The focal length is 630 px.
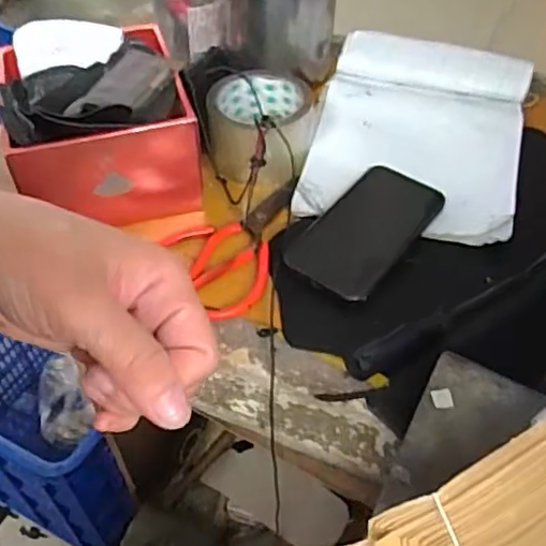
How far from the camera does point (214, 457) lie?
96.0 cm

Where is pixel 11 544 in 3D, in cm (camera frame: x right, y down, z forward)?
(-46.1, 47.7, 106.1)

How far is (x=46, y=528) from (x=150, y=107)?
2.757 ft

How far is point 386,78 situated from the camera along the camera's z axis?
695mm

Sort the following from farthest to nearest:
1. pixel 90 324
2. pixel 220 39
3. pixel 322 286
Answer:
pixel 220 39
pixel 322 286
pixel 90 324

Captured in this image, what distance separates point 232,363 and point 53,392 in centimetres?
81.5

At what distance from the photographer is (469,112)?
25.52 inches

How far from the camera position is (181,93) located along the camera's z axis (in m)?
0.571

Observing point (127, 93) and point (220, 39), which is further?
point (220, 39)

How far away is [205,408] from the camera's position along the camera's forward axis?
1.651ft

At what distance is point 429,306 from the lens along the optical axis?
497 mm

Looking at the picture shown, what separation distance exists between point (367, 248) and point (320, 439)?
16.1 cm

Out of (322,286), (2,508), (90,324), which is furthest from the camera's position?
(2,508)

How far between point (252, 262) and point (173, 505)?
0.531m

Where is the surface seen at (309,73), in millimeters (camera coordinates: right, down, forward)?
(39, -216, 722)

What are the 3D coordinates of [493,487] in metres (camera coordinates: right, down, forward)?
(0.103, 0.100, 0.290)

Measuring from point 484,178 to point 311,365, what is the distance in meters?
0.240

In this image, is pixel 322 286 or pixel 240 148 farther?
pixel 240 148

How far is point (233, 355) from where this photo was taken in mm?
485

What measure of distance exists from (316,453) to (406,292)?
146 millimetres

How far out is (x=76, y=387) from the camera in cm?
116.5

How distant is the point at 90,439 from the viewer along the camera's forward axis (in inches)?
31.77
